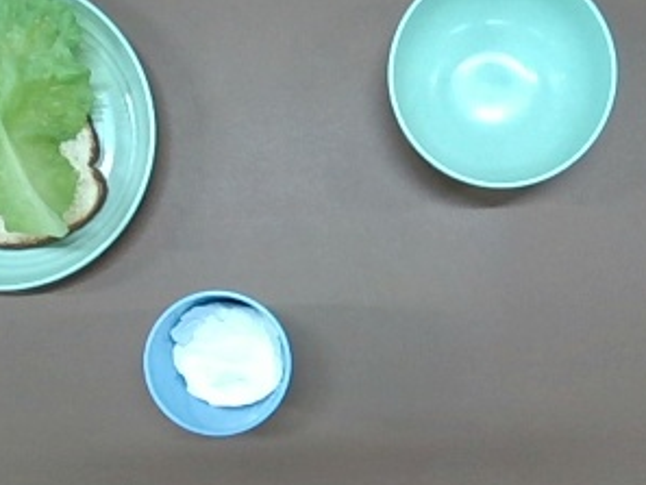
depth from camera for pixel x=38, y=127 53.4 centimetres, roughly.
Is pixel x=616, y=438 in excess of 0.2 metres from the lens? Yes.
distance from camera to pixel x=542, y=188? Close to 55.4 centimetres.
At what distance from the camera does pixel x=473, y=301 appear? About 55.2 centimetres.
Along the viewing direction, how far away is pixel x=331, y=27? Roughly 56.1 centimetres.
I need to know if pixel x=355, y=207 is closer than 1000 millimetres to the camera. Yes.
